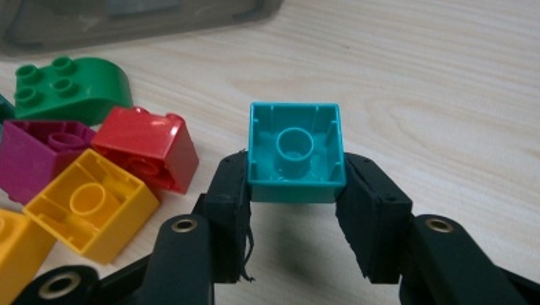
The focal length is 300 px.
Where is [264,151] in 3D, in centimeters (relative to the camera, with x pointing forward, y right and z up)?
(10.1, -0.2, 0.0)

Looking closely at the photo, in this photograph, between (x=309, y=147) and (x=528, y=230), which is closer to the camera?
(x=309, y=147)

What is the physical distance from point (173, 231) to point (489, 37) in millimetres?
235

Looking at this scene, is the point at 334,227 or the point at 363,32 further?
the point at 363,32

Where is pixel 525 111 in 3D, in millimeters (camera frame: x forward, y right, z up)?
(165, 141, 22)

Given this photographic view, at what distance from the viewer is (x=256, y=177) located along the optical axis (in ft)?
0.31

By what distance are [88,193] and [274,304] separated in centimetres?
8.3

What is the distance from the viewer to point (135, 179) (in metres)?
0.11

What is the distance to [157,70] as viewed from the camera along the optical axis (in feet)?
0.59

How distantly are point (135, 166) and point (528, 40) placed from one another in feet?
0.82

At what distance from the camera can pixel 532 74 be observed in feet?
0.59

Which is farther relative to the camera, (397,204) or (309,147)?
(309,147)

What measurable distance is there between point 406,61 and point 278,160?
0.14 meters

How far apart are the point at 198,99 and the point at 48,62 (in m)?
0.10

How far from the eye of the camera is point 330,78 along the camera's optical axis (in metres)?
0.18

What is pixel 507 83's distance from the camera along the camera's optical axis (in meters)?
0.18

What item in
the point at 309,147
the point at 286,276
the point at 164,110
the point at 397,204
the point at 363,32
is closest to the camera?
the point at 397,204

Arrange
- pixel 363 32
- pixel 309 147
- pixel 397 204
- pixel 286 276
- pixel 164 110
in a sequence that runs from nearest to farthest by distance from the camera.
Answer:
1. pixel 397 204
2. pixel 309 147
3. pixel 286 276
4. pixel 164 110
5. pixel 363 32

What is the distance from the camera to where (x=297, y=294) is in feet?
0.37

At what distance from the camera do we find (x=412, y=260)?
0.221 feet

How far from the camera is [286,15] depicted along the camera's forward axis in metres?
0.21

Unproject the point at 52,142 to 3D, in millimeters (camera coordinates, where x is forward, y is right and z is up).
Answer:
(123, -90, 4)

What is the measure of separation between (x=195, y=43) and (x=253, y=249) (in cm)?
13.8
